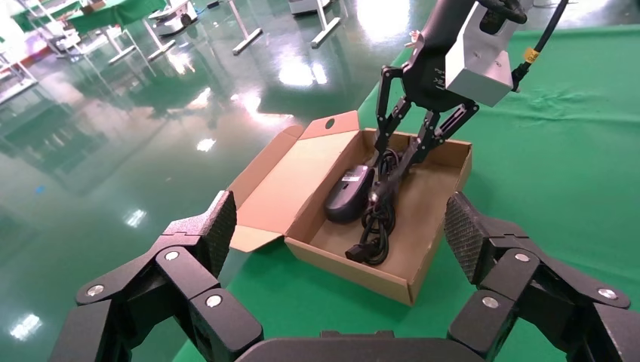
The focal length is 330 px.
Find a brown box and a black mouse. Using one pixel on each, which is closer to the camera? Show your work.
Brown box: at (361, 268), depth ≈ 38.9 cm
Black mouse: at (346, 197), depth ≈ 48.7 cm
Depths: 38.9 < 48.7
Closer: brown box
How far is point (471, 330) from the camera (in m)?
0.078
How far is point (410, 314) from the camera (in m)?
0.385
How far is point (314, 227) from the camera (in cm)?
49.7
